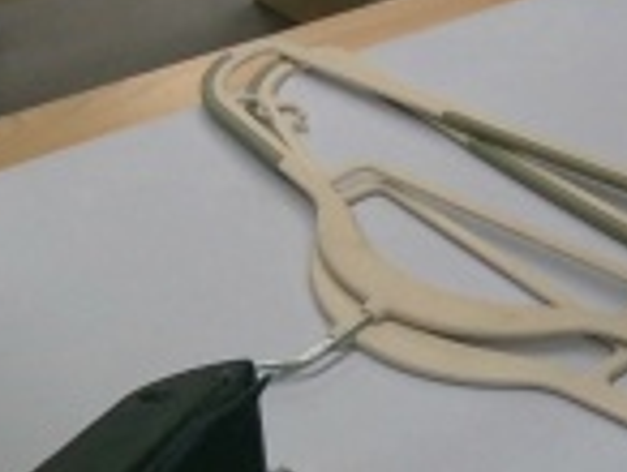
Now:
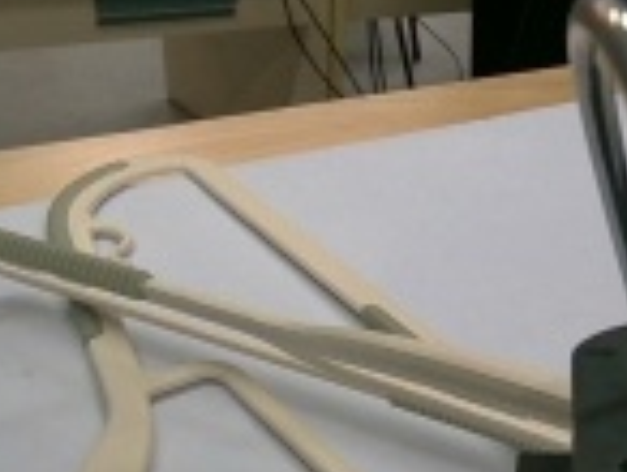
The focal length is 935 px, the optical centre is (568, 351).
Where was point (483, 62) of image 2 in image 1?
out of view
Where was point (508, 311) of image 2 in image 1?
[567, 131]
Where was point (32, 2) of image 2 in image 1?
out of view
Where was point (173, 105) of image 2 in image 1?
[261, 7]
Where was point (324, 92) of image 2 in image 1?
out of view
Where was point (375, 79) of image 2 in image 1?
out of view
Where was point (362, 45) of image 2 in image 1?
out of view
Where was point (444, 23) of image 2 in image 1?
out of view
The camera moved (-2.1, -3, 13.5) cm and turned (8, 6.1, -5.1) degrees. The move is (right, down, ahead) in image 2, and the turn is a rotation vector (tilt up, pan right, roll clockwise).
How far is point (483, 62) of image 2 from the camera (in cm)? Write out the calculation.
In image 1: out of view, so can't triangulate
Estimated depth: about 146.6 cm
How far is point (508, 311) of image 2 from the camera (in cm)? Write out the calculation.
In image 1: (567, 131)
Lens distortion: small
Without the rotation = (567, 131) rotated by (-8, -6.1, 5.1) degrees = (482, 261)
Parallax in y = 261 - 311 = -50 px
Pixels from centre = 261 - 351 = -90 px
Depth = (focal length * move down - pixels from centre * move ahead) / parallax = (935 * (-3) - (-90) * 13.5) / (-50) = (-2805 - (-1215)) / (-50) = -1590 / (-50) = 31.8 cm
